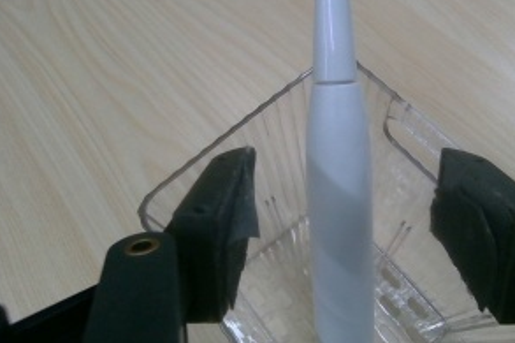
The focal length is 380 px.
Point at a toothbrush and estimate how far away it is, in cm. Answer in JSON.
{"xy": [338, 143], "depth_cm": 12.5}
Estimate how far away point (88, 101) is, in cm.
27.7
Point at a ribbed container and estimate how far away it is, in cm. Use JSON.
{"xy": [431, 324], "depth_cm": 20.0}
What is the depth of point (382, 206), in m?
0.182
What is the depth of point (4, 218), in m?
0.234
